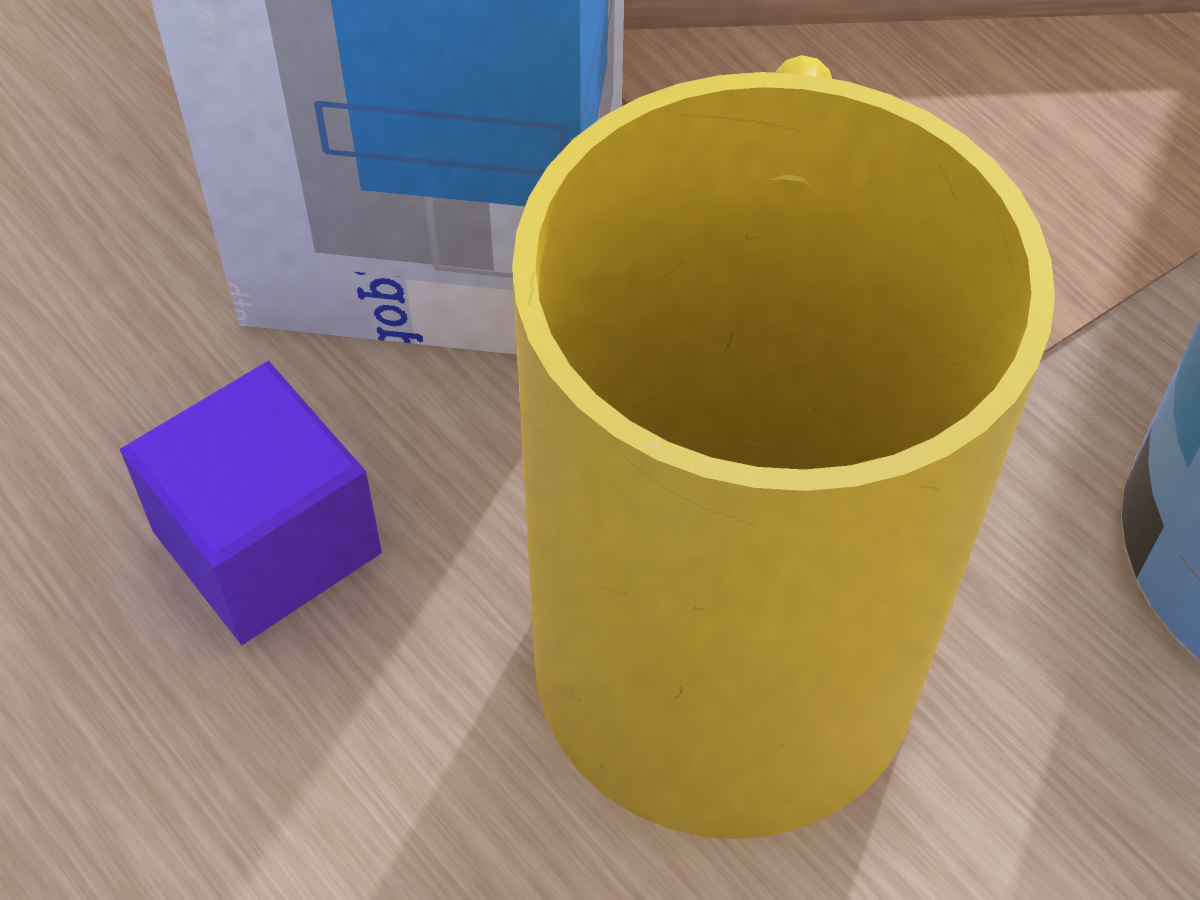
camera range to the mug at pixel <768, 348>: 29.2 centimetres
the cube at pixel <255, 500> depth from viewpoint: 29.8 centimetres
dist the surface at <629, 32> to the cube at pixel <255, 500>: 16.6 centimetres
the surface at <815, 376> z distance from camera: 29.4 centimetres
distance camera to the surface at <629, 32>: 40.6 centimetres
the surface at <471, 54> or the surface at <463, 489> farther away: the surface at <463, 489>
